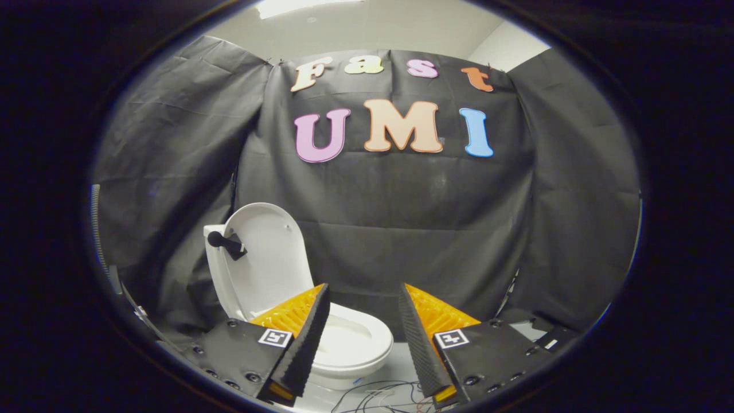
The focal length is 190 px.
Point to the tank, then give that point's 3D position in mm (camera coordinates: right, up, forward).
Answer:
[217, 269], at (-420, -174, 361)

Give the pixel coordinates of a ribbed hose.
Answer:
[96, 229]

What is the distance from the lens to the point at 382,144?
0.762 meters

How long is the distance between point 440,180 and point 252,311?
2.954ft

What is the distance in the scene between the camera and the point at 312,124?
79.5 cm

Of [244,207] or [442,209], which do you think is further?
[442,209]

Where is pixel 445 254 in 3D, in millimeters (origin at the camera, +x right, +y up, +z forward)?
(347, -212, 801)

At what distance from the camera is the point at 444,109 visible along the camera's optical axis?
701 mm

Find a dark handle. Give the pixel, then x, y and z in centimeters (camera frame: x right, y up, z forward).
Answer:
(226, 244), at (-36.1, -8.8, 36.4)

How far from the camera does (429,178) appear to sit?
0.765 metres

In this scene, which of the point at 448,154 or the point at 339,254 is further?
the point at 339,254

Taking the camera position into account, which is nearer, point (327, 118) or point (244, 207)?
point (244, 207)

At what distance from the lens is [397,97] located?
0.717 meters

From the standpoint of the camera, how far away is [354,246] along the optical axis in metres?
0.850

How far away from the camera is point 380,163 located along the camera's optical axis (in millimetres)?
782

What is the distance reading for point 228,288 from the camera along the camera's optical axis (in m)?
0.362

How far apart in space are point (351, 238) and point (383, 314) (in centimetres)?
52.0

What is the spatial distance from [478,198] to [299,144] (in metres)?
0.898

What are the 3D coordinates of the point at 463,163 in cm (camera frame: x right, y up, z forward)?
(40.9, 25.9, 73.3)

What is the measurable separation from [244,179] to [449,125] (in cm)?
106.9

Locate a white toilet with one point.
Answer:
(350, 345)
